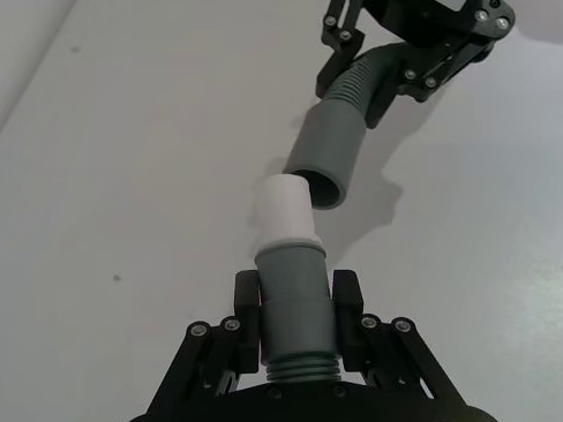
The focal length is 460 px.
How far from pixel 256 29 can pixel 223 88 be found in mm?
93

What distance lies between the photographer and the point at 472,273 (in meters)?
0.272

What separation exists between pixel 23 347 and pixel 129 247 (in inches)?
3.32

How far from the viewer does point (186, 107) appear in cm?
38.4

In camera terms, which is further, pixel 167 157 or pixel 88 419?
pixel 167 157

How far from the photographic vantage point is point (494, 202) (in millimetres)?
303

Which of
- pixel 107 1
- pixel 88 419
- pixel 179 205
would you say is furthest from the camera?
pixel 107 1

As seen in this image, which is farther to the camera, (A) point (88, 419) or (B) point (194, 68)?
(B) point (194, 68)

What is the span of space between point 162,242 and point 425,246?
169 mm

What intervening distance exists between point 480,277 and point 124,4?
452 millimetres

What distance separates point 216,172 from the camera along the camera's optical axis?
335 mm

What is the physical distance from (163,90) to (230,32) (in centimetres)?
10.1

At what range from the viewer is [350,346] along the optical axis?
0.134m

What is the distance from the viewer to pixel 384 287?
0.268m

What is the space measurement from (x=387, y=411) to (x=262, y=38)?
0.403 metres

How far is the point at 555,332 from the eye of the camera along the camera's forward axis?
0.810ft

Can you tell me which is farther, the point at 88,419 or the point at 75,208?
the point at 75,208

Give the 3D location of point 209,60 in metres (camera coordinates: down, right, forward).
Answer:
(-0.138, -0.066, 0.425)

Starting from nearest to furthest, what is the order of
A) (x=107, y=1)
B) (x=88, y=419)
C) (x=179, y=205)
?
(x=88, y=419) → (x=179, y=205) → (x=107, y=1)

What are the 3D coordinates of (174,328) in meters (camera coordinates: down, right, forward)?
(0.068, -0.062, 0.259)

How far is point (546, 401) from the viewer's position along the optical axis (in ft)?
0.737

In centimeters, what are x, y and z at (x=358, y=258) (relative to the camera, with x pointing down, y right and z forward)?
(3.0, 4.8, 28.1)

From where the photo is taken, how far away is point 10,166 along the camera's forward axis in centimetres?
34.9
